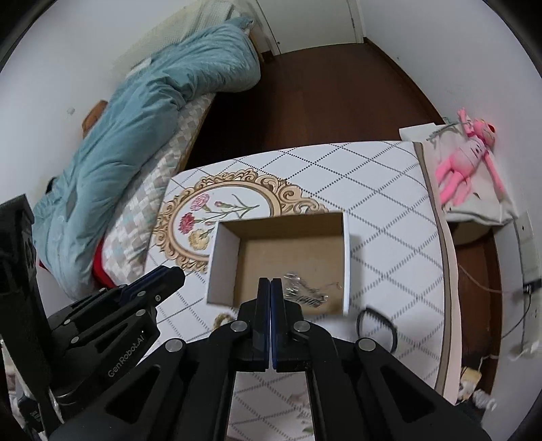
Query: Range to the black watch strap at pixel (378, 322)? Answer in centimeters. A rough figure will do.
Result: The depth is 23 centimeters.
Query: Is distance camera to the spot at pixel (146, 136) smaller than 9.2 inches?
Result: no
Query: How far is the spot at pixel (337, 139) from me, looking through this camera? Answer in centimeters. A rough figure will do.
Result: The spot at pixel (337, 139) sits about 90 centimeters away.
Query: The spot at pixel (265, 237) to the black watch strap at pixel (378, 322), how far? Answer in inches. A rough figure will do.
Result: Somewhere around 8 inches.
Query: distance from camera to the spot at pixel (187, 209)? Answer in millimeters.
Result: Estimated at 427 millimeters.
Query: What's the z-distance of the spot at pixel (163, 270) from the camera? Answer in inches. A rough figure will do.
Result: The spot at pixel (163, 270) sits about 6 inches away.
